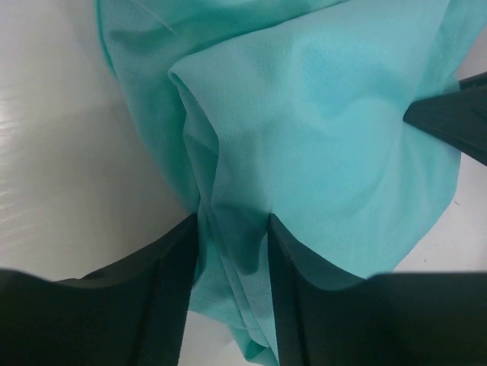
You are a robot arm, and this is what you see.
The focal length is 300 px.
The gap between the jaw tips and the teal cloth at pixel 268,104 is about 5.9 centimetres.
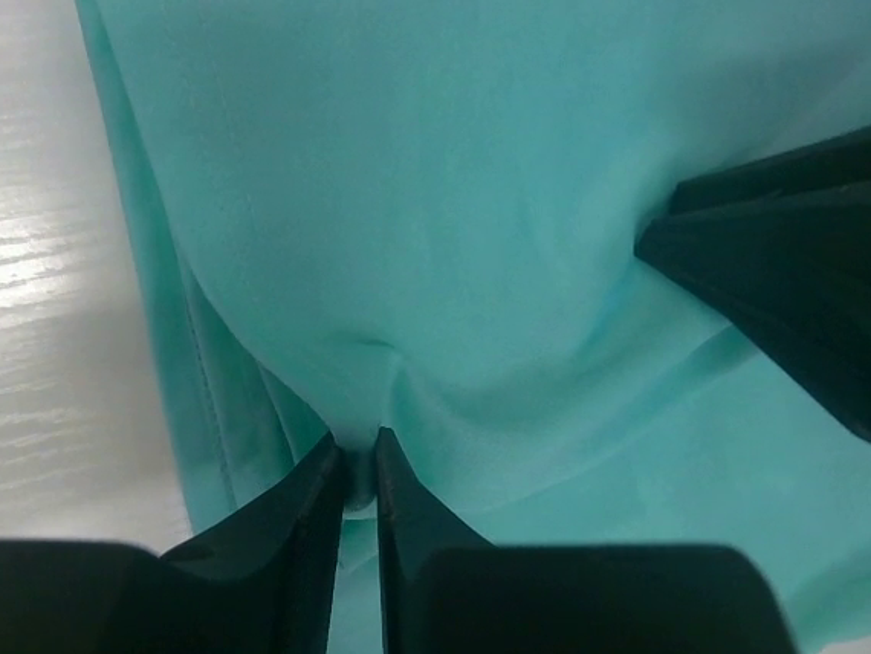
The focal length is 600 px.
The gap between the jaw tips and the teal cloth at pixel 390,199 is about 6.1 centimetres.
